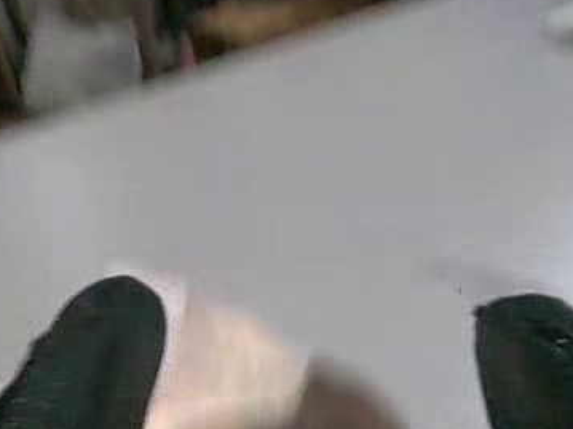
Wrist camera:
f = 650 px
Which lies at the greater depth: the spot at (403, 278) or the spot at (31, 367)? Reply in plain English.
That would be the spot at (403, 278).
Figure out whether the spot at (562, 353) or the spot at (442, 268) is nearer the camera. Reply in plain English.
That's the spot at (562, 353).
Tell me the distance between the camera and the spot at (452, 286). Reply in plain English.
Its depth is about 28.1 cm.
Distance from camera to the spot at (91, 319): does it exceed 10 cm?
no
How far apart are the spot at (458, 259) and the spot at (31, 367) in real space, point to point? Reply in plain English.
Estimated: 25.0 cm.
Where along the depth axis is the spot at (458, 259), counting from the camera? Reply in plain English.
Estimated at 29.9 cm.
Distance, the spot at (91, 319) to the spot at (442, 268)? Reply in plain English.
About 23.1 cm apart.
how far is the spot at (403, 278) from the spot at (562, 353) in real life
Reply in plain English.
Just about 21.4 cm.
